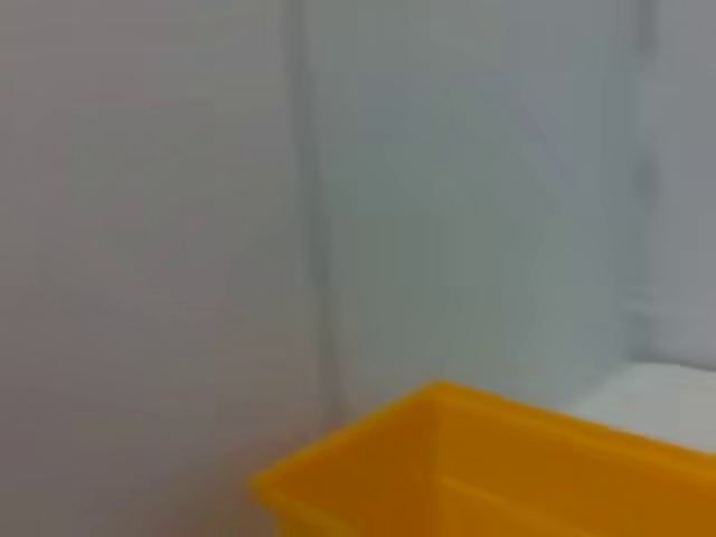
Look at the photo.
| camera range to pixel (542, 295) | 54.7 centimetres |
| distance from camera to pixel (44, 425) | 31.6 centimetres |
| nearer item, pixel (498, 304) vs pixel (44, 171) | Pixel (44, 171) |
| farther object (pixel (591, 265) | pixel (487, 206)) | Pixel (591, 265) |
| lens-to-pixel (549, 126) distance | 53.2 centimetres |
